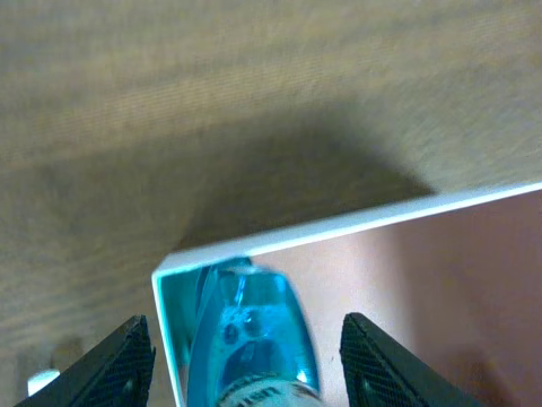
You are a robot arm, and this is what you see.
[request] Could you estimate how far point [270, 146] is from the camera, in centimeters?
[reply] Around 24.4 centimeters.
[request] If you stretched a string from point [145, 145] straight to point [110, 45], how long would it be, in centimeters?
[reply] 6.8 centimeters or so.
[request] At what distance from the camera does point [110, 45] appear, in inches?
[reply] It's about 9.0 inches away.
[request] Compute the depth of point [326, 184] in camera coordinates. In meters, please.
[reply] Close to 0.249 meters.
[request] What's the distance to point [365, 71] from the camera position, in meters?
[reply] Its depth is about 0.261 meters.
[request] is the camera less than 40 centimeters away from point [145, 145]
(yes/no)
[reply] yes
